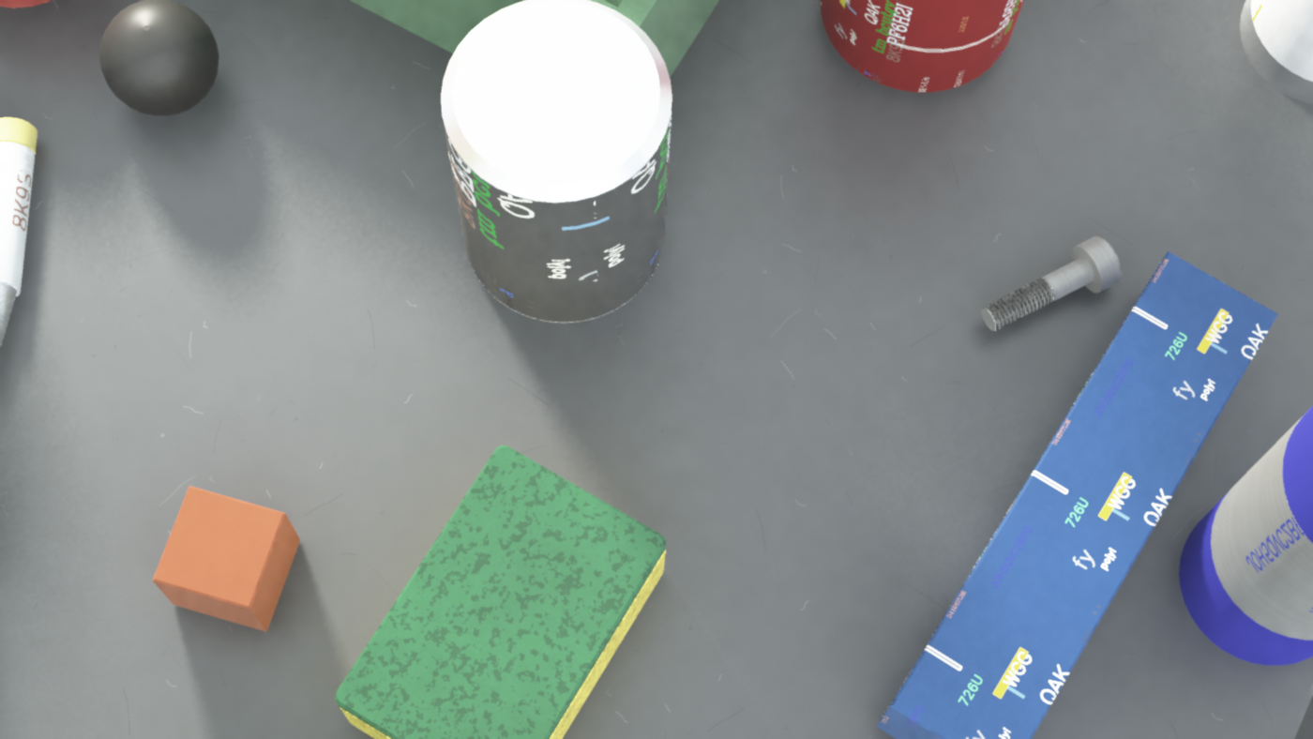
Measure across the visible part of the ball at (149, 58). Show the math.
Real size ≈ 4.2 cm
Edges: (99, 58), (218, 58)
Apparent size = 218 - 99 = 119 px
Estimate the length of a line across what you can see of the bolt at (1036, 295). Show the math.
Real size ≈ 5.4 cm
Edges: (985, 323), (1115, 254)
Apparent size = √((1115 - 985)² + (323 - 254)²) = 147 px
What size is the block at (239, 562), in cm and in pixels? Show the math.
Real size ≈ 4.2 cm
Edges: (170, 537), (285, 579)
Apparent size = √((285 - 170)² + (579 - 537)²) = 122 px
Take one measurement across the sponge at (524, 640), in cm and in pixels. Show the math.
Real size ≈ 6.9 cm
Edges: (414, 573), (595, 683)
Apparent size = √((595 - 414)² + (683 - 573)²) = 212 px
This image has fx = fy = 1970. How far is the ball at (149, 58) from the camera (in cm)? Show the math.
Distance = focal length × real size / apparent size = 1970 × 4.2 / 119 = 69.5 cm
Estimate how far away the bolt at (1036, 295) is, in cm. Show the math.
Distance = focal length × real size / apparent size = 1970 × 5.4 / 147 = 72.4 cm
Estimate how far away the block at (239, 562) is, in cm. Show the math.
Distance = focal length × real size / apparent size = 1970 × 4.2 / 122 = 67.8 cm
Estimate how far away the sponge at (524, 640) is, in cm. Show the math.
Distance = focal length × real size / apparent size = 1970 × 6.9 / 212 = 64.1 cm
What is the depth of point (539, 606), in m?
0.65
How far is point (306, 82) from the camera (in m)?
0.75
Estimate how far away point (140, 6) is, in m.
0.72
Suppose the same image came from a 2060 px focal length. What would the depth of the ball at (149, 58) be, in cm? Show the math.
Distance = focal length × real size / apparent size = 2060 × 4.2 / 119 = 72.7 cm
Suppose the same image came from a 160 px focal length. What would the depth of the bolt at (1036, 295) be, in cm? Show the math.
Distance = focal length × real size / apparent size = 160 × 5.4 / 147 = 5.9 cm
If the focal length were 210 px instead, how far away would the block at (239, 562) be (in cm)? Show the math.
Distance = focal length × real size / apparent size = 210 × 4.2 / 122 = 7.2 cm
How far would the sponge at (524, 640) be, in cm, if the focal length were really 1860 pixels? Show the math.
Distance = focal length × real size / apparent size = 1860 × 6.9 / 212 = 60.5 cm
